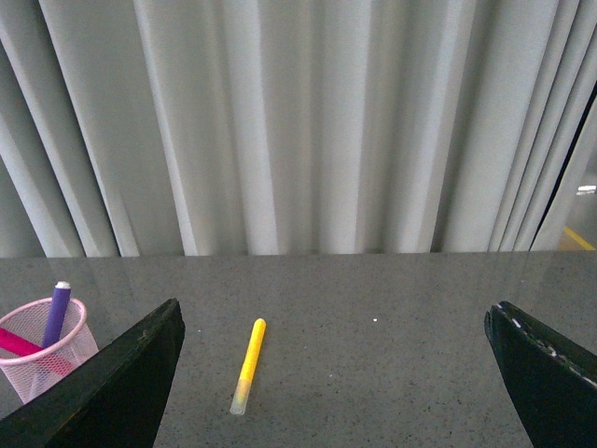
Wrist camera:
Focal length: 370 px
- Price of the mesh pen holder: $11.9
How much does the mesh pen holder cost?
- The mesh pen holder costs $11.9.
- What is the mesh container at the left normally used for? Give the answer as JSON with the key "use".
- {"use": "holding pens and other stationery"}
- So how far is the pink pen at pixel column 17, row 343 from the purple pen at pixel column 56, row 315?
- 4.4 centimetres
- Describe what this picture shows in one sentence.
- A yellow pen-like stick lies on a dark speckled surface near a pink mesh cup holding a purple and a pink item, with a pale curtain behind and black gripper fingers at the edges.
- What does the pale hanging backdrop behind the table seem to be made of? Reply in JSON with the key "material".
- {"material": "fabric"}
